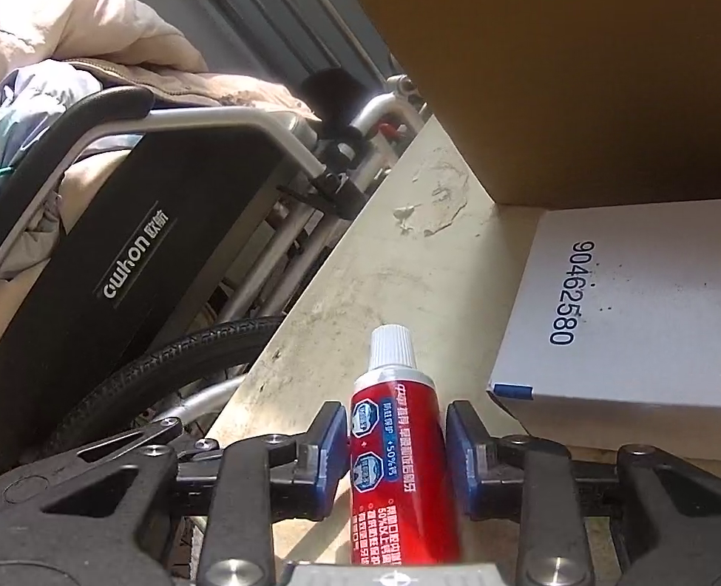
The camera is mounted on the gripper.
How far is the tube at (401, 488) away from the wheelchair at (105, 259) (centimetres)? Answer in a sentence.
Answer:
As the crow flies, the tube at (401, 488) to the wheelchair at (105, 259) is 39.2cm.
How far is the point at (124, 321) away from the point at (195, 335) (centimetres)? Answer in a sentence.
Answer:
As the crow flies, the point at (124, 321) to the point at (195, 335) is 6.9cm.
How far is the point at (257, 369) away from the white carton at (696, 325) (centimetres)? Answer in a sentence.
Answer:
As the crow flies, the point at (257, 369) to the white carton at (696, 325) is 19.2cm.
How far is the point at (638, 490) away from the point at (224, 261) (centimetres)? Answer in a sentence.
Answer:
As the crow flies, the point at (638, 490) to the point at (224, 261) is 47.6cm.
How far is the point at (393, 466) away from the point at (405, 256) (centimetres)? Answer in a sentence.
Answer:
As the crow flies, the point at (393, 466) to the point at (405, 256) is 13.4cm.
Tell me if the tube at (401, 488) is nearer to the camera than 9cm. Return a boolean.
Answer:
false
